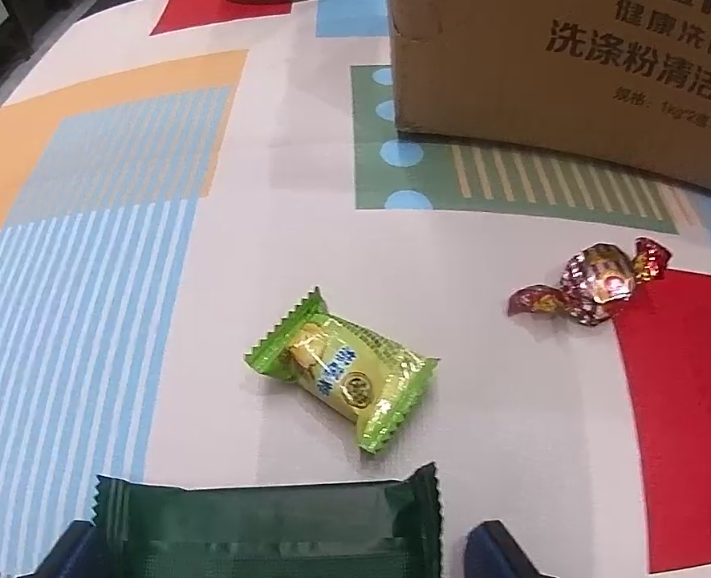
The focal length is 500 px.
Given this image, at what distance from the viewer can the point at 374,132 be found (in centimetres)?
20.3

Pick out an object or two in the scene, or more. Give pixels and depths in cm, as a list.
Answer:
- patchwork mat (146, 185): 19.1 cm
- lime packet (341, 369): 12.5 cm
- dark green packet (270, 573): 9.9 cm

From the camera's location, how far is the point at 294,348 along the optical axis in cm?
12.7

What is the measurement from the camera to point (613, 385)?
0.14 m

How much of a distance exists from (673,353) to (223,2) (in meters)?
0.34

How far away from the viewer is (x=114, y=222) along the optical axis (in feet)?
0.59

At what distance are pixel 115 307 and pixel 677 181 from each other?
0.24 meters

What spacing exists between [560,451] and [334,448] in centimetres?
6.4

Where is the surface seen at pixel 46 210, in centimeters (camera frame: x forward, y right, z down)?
(18.8, -13.4, -4.1)

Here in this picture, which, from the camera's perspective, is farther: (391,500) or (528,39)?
(528,39)

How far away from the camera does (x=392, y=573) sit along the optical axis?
0.10 meters

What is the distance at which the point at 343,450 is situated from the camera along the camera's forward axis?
126 millimetres

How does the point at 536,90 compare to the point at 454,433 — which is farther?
the point at 536,90

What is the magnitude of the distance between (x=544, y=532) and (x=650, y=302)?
92 mm

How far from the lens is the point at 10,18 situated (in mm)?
1141

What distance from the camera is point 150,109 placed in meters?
0.23

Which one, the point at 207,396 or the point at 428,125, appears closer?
the point at 207,396

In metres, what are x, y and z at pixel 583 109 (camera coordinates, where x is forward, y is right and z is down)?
(0.169, 0.088, -0.072)
